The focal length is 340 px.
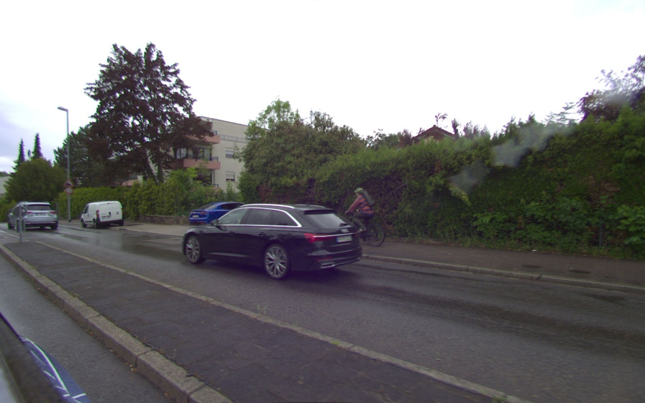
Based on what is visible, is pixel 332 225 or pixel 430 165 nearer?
pixel 332 225

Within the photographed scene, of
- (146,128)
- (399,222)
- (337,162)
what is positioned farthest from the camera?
(146,128)

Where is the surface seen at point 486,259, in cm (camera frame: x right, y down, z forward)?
(395, 135, 781)

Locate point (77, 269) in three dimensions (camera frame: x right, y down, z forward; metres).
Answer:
(-5.00, 1.39, 6.97)

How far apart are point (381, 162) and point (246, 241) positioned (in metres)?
6.24

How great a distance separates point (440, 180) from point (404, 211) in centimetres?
168

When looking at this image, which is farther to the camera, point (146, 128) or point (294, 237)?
point (146, 128)

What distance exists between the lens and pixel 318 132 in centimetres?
1540

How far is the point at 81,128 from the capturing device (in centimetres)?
5147

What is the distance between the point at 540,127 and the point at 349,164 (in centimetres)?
584

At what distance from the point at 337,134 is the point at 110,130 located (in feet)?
67.0

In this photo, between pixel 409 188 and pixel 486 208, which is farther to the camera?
pixel 409 188

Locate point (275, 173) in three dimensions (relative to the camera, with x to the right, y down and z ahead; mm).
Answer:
(-1796, -1144, 14539)

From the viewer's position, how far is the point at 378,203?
1008 cm

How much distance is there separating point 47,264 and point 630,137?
13339 mm

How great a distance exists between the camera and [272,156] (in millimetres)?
14945

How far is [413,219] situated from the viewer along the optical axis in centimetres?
1093

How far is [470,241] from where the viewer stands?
32.0 feet

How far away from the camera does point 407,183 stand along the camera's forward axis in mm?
10783

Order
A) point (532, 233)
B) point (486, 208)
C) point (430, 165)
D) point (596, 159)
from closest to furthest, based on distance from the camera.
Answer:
point (596, 159)
point (532, 233)
point (486, 208)
point (430, 165)

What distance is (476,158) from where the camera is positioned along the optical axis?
372 inches

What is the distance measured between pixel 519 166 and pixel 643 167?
2.36 metres

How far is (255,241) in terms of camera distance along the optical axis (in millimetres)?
6820
